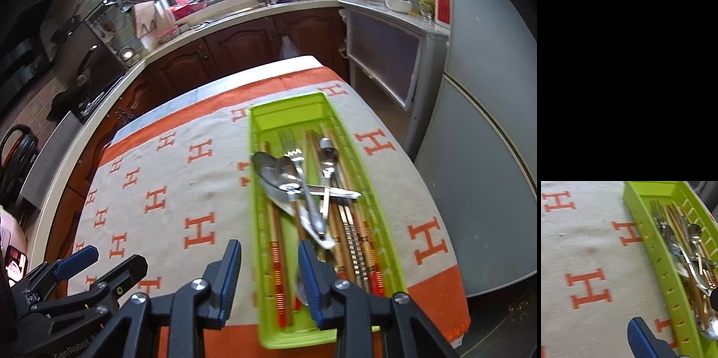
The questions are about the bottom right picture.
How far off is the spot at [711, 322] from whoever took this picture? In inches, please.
9.0 in
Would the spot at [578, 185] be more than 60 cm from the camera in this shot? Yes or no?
no
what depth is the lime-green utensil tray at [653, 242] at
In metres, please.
0.263 m
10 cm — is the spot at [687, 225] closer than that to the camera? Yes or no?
no
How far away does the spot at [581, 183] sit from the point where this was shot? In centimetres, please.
32.5 cm
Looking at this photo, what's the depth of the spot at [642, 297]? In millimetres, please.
252 mm
